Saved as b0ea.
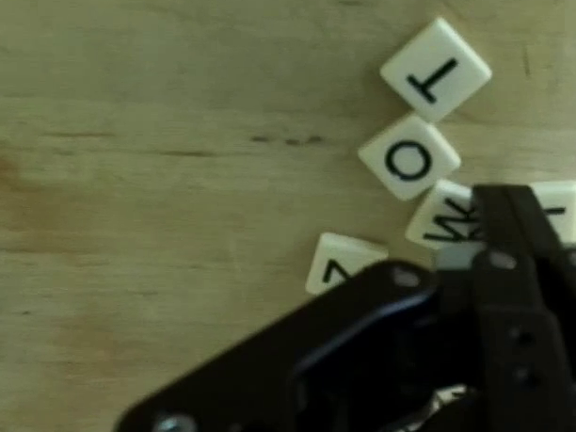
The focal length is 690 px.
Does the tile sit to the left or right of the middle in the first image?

right

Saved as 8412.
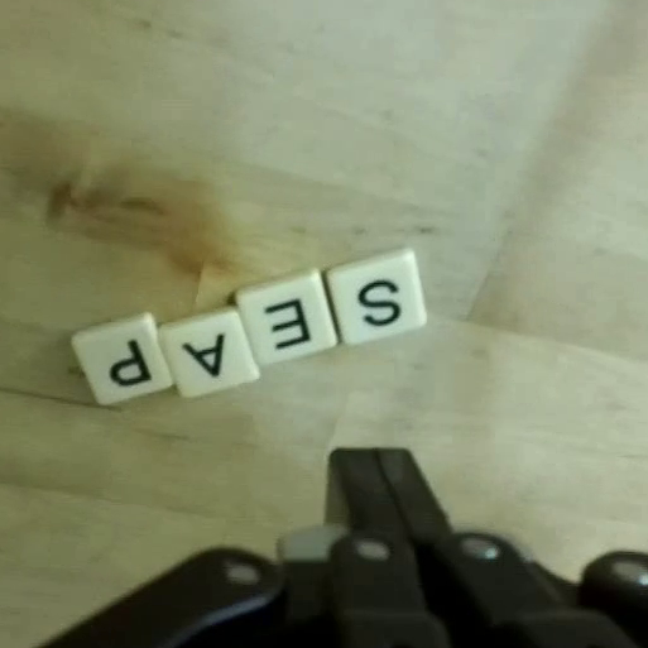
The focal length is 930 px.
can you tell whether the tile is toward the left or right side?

left

